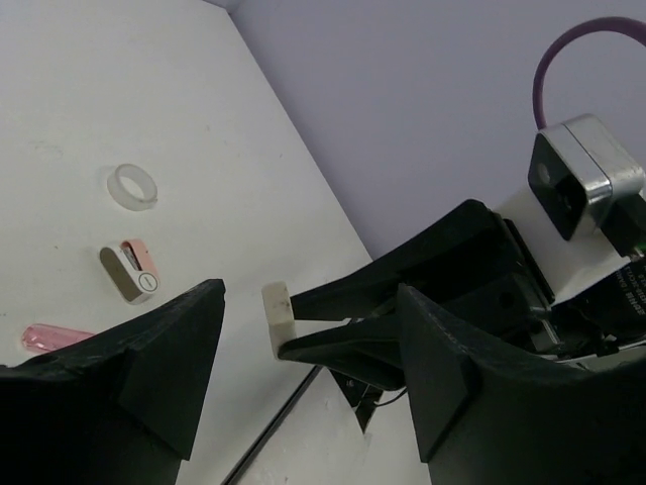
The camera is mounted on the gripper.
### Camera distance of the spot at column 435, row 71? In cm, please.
Around 77.2 centimetres.

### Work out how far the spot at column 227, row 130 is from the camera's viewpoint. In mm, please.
Roughly 674 millimetres.

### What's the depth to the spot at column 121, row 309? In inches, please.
About 15.4 inches.

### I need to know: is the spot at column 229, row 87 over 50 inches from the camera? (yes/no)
no

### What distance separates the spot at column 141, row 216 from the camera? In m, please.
It's 0.458 metres away.

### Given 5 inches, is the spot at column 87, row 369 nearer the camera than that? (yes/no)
yes

